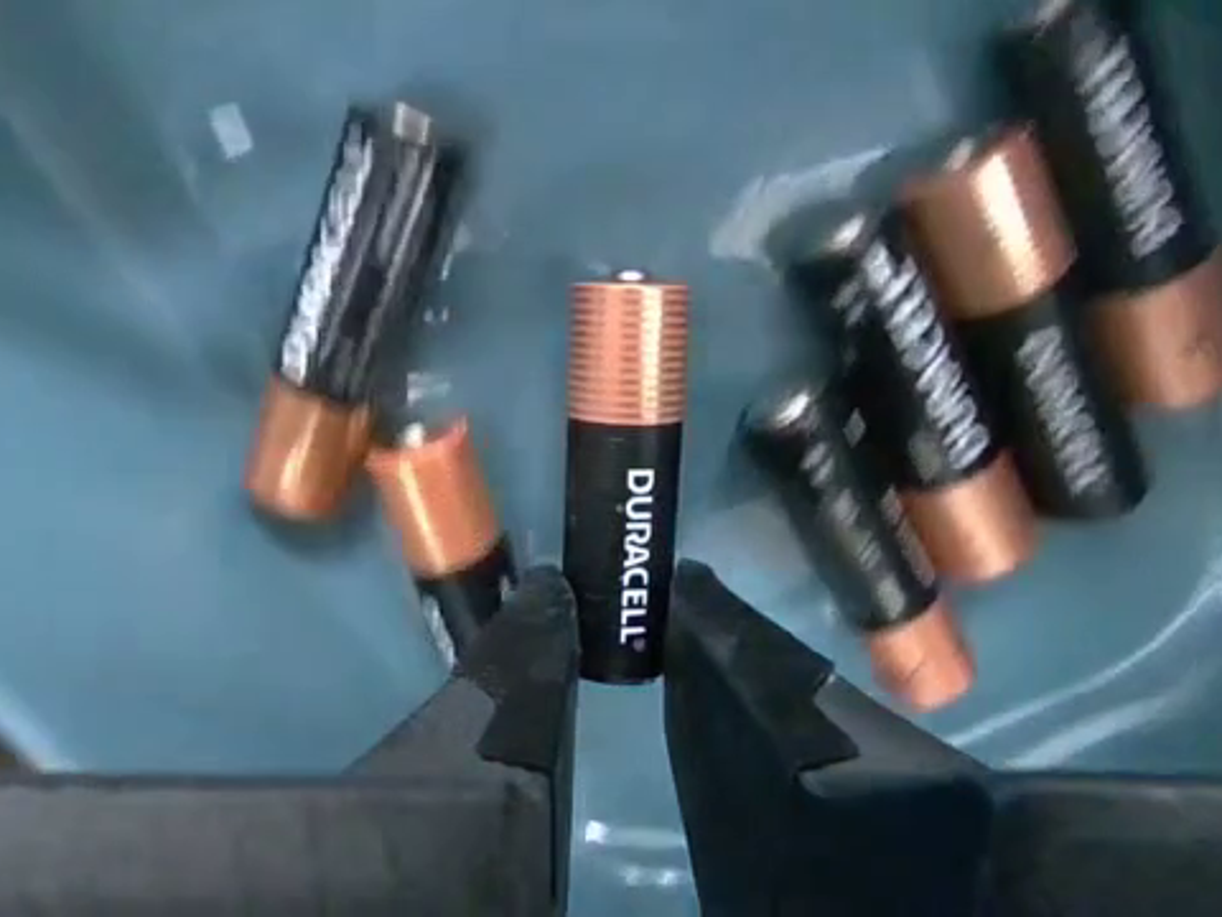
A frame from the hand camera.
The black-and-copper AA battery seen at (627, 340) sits 4 inches from the camera.
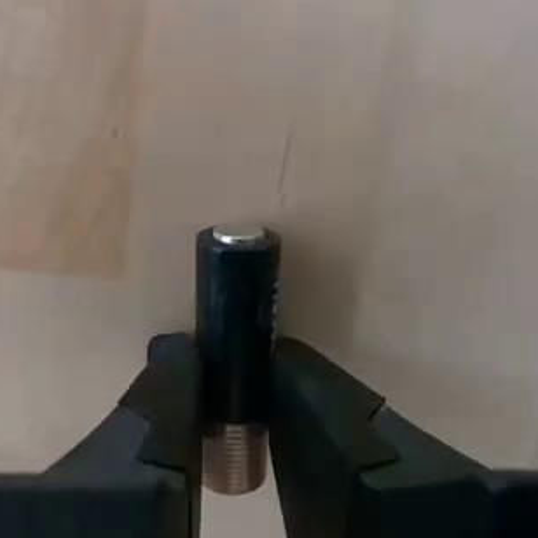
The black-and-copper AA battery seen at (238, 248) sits 3 inches from the camera.
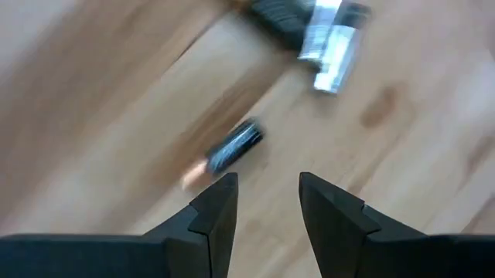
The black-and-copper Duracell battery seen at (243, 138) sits 5 inches from the camera.
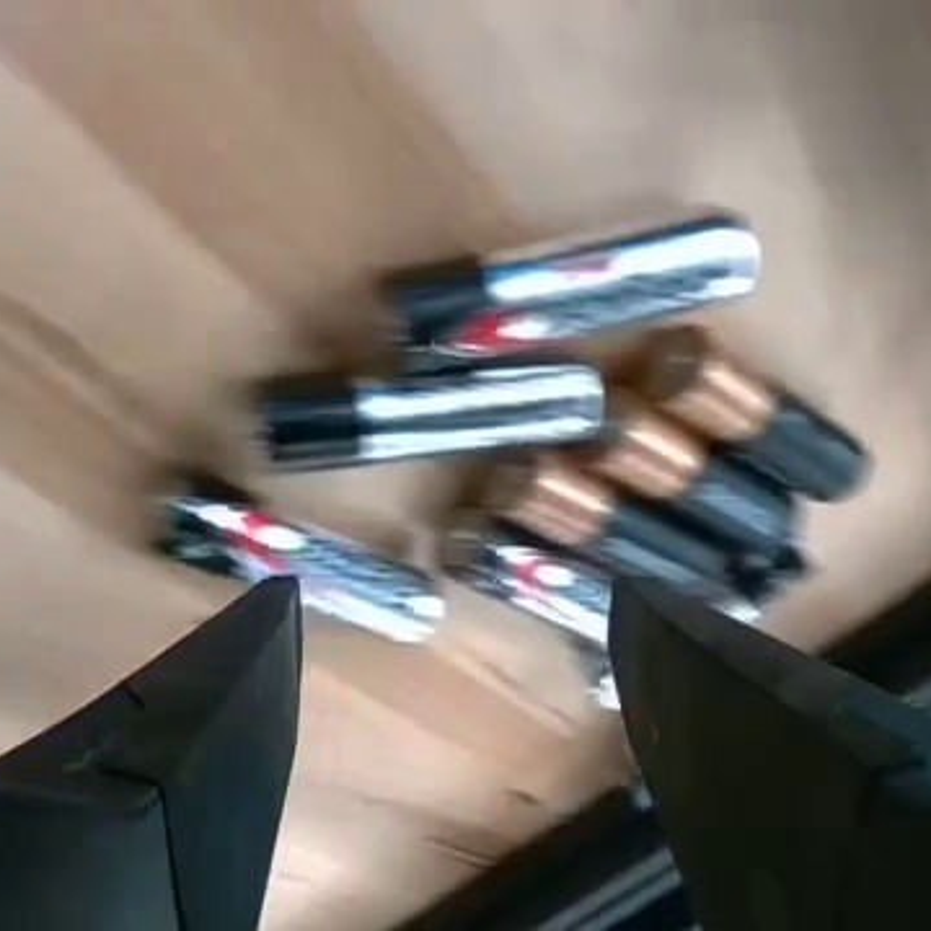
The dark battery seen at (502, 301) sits 4 inches from the camera.
